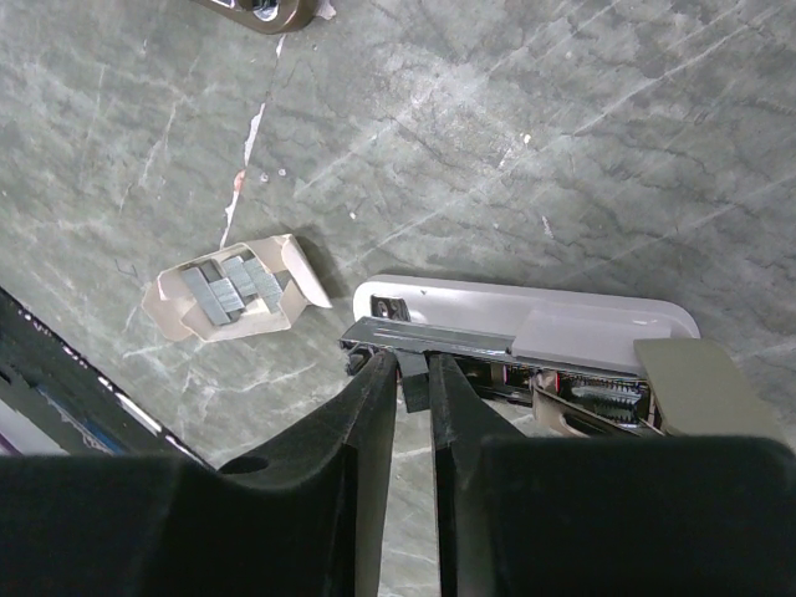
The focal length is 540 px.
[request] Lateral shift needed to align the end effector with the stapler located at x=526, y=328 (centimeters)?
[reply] right: 3.0 cm
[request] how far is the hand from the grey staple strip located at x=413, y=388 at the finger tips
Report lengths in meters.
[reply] 0.008 m
